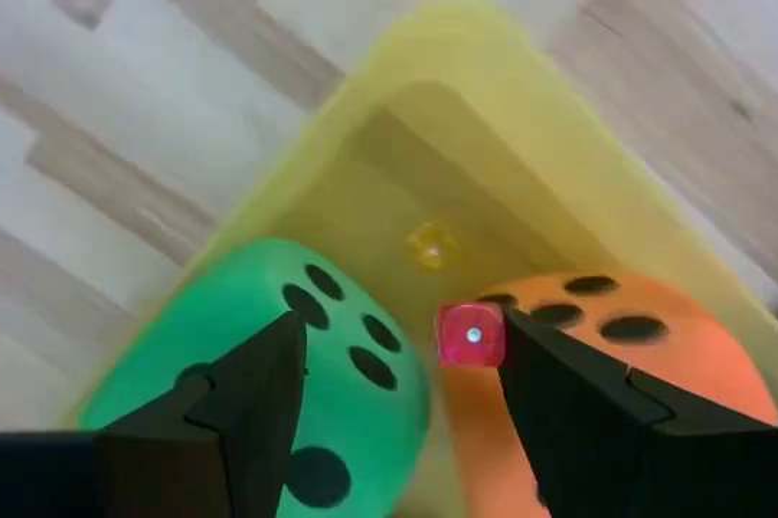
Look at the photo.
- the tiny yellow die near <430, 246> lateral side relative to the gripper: right
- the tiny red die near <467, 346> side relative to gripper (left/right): right
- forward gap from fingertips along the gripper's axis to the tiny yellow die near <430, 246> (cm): 7.6
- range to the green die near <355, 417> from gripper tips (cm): 2.6
